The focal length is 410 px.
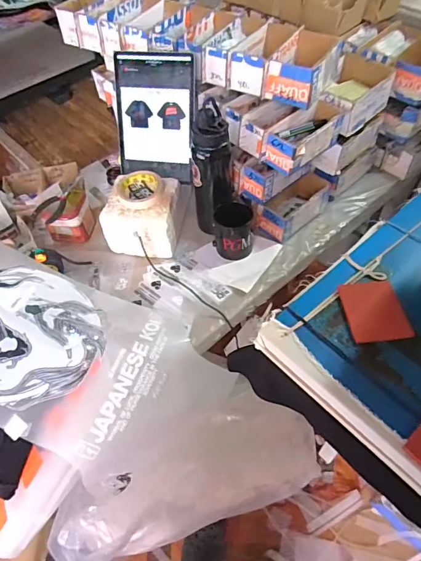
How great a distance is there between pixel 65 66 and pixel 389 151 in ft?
3.69

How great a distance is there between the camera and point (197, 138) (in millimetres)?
748

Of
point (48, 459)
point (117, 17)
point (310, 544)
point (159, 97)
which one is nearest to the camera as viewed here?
point (48, 459)

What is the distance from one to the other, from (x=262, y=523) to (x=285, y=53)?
48.60 inches

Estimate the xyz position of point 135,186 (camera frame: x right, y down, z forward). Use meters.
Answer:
(-0.158, -0.197, 0.861)

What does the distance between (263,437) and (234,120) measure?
0.61 m

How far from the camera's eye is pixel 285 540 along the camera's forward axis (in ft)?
3.89

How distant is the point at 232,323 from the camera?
2.606 ft

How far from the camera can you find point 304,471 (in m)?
0.81

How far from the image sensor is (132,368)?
0.69 metres

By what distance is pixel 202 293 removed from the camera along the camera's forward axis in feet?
2.73

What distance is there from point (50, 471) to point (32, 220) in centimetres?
56.9

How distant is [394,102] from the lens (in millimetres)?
969

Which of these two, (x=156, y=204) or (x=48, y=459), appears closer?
(x=48, y=459)

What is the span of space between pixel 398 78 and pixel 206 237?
53.9 cm

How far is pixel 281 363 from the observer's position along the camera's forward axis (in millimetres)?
563

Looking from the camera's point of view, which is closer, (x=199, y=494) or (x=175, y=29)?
(x=199, y=494)

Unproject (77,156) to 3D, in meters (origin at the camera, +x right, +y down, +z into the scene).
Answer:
(-0.376, -0.350, 1.160)

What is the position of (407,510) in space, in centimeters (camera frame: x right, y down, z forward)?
(25.0, 29.3, 52.2)

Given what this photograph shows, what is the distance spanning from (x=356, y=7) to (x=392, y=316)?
2.488 ft

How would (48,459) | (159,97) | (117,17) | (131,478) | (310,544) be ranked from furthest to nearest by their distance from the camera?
1. (310,544)
2. (117,17)
3. (159,97)
4. (131,478)
5. (48,459)

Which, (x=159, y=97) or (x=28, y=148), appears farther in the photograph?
(x=28, y=148)

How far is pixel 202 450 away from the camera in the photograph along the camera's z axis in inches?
30.59
